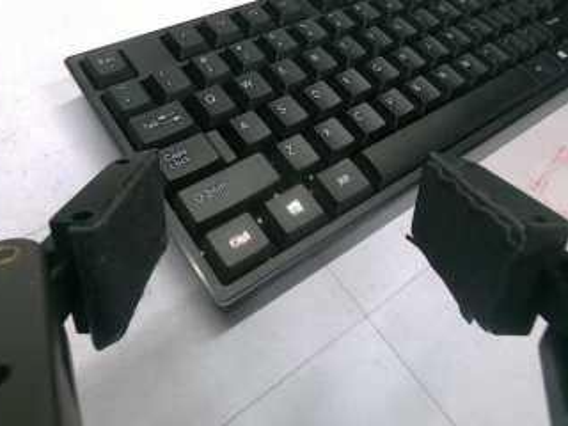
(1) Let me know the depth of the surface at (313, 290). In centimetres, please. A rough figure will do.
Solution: I'd say 14 centimetres.
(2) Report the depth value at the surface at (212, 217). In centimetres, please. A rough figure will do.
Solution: 13 centimetres from the camera.
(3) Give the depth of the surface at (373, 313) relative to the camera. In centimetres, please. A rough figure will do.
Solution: I'd say 14 centimetres.
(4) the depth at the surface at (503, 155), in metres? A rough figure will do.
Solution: About 0.20 metres.
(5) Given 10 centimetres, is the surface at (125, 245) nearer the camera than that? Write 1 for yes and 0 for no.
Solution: 1
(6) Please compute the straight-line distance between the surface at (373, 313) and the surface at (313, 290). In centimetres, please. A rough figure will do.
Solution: 2 centimetres
